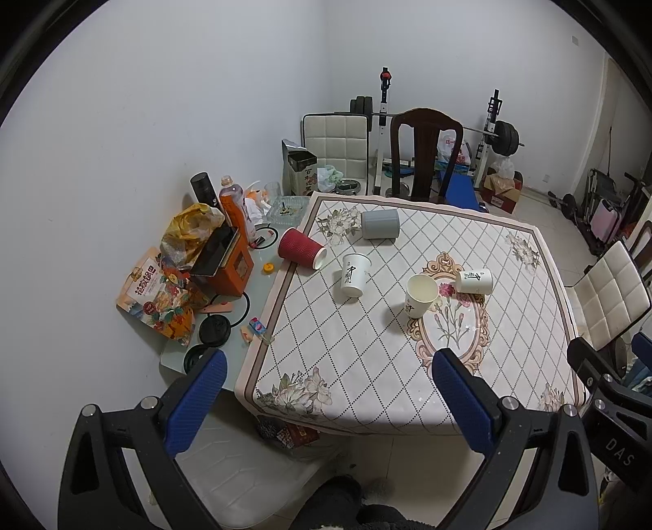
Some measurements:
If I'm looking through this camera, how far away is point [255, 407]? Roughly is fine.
49 cm.
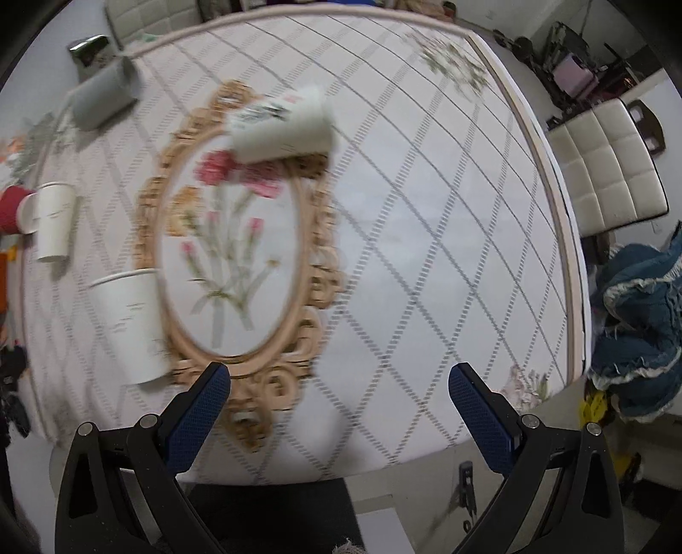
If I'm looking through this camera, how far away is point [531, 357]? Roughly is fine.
24 cm.
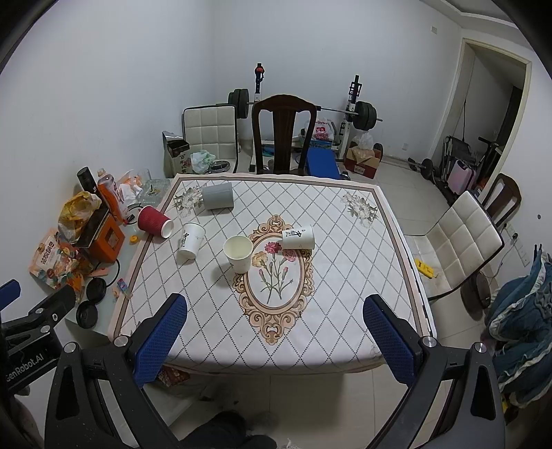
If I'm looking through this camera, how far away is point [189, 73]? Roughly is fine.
117 cm.
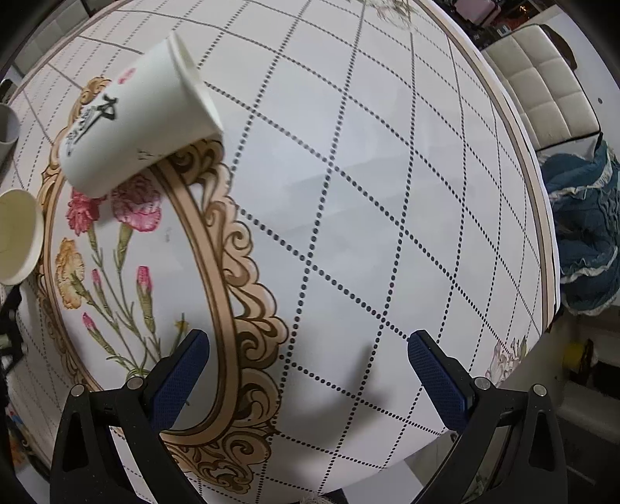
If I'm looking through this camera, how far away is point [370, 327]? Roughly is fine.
15 cm.
